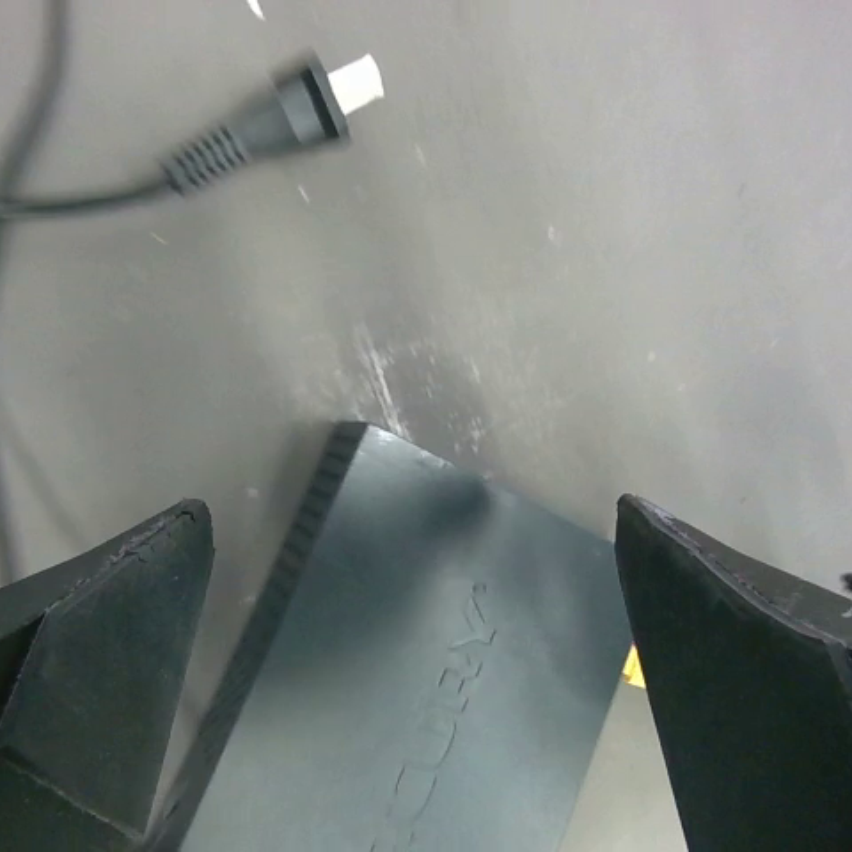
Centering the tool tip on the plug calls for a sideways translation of 2.6 centimeters left.
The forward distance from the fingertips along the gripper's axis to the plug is 8.0 centimeters.
